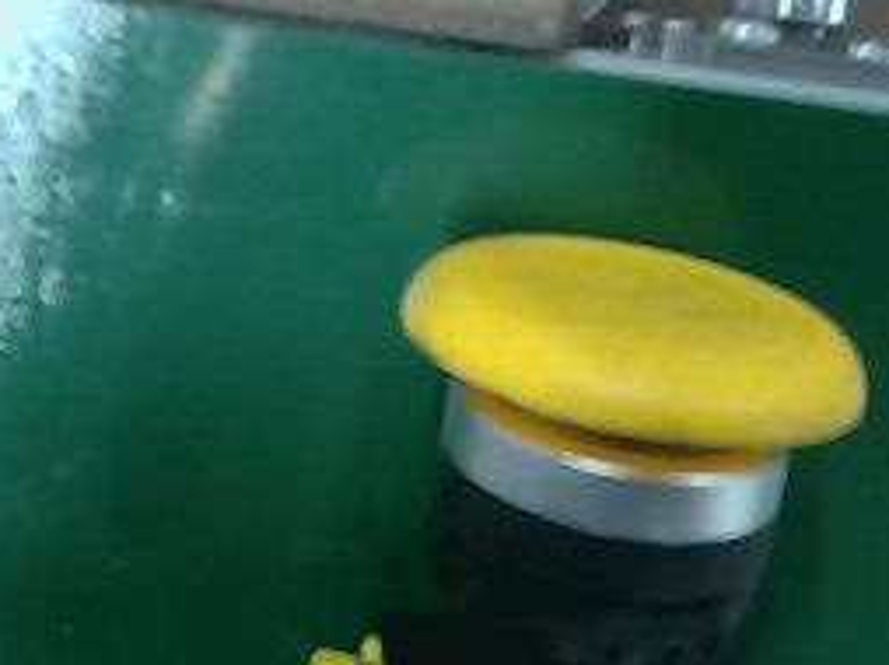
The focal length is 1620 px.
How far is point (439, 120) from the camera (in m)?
0.153
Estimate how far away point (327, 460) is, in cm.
15.7
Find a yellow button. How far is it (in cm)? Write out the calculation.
Location: (600, 334)
Edge pixels: (403, 304), (862, 381)
Size in pixels = sqrt((862 - 403)^2 + (381 - 304)^2) = 465 px
Actual size ≈ 4.1 cm
Distance from the camera = focal length * actual size / size in pixels = 1620 * 4.1 / 465 = 14.3 cm
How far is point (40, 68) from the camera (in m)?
0.150
